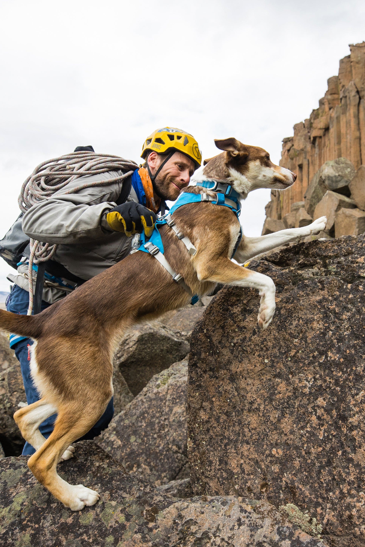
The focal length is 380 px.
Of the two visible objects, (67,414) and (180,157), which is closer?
(67,414)

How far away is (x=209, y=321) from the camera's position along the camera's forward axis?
11.6ft

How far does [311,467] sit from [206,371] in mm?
1127

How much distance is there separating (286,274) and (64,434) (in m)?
2.25

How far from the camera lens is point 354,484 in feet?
8.64

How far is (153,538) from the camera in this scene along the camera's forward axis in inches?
96.1

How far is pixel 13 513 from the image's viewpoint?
8.64 ft

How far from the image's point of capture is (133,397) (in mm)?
6653

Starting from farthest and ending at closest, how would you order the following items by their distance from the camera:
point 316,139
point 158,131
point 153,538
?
point 316,139 → point 158,131 → point 153,538

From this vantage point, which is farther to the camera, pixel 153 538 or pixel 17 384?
pixel 17 384

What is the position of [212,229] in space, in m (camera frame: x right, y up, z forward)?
(0.28, 0.40, 3.50)

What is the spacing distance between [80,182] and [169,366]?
12.4 feet

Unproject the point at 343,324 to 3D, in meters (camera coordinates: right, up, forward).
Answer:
(1.24, -0.40, 2.94)

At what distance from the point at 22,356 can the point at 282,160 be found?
4021 centimetres

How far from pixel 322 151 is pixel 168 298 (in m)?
28.9

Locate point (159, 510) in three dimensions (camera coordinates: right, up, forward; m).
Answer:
(-0.16, -1.62, 2.60)

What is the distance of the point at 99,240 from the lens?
3.90 metres

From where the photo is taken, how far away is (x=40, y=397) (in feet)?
10.7

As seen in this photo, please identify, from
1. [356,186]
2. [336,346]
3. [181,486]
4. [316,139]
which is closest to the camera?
[336,346]

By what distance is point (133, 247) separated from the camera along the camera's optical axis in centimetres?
363

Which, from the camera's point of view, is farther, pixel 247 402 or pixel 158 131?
pixel 158 131

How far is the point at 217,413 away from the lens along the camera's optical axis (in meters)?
3.34

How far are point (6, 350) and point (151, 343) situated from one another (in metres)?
4.79
